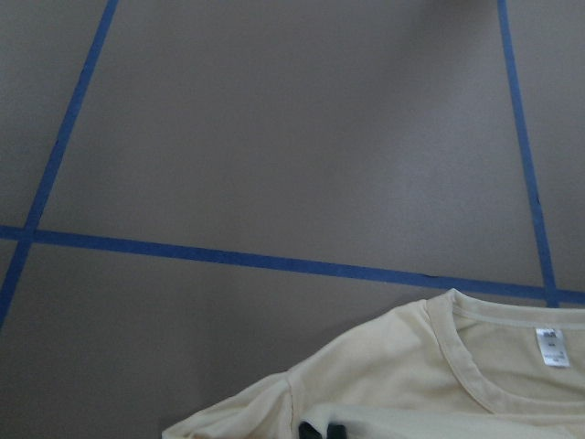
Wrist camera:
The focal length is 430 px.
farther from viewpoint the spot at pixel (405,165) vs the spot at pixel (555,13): spot at pixel (555,13)
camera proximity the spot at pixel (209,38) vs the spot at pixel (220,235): spot at pixel (220,235)
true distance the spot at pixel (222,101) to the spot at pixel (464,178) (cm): 20.5
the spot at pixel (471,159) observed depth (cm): 34.6
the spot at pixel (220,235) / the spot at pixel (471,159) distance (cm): 21.0
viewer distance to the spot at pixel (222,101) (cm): 34.9
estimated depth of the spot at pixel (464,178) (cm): 33.8
